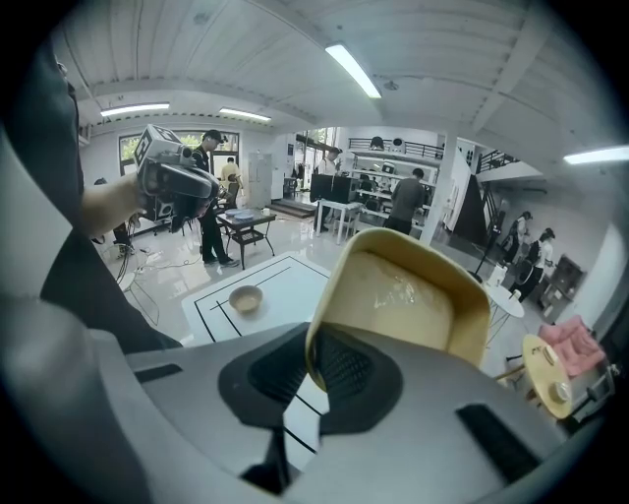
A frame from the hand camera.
Depth estimate for the small bowl at pixel (245, 297), please. Answer in m. Tell me briefly. Around 0.50 metres.
Report the depth value at the point at (237, 220). Answer in m. Tell me briefly. About 1.72 metres from the camera.
At what distance from the camera does the point at (415, 136) appear in m? Tell me briefly. About 5.23 metres.
Given the point at (217, 313) and the point at (299, 175), return the one farther from the camera. Tell me briefly. The point at (299, 175), by depth.
